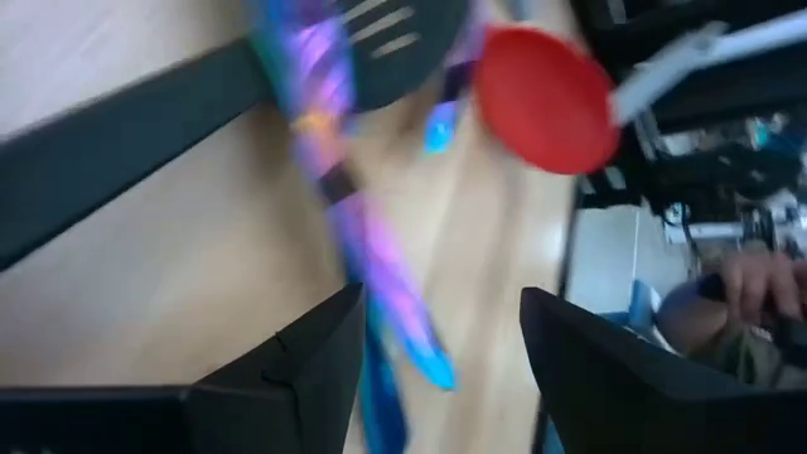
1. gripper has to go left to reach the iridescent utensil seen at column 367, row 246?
yep
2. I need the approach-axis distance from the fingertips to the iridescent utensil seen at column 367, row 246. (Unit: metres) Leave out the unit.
0.027
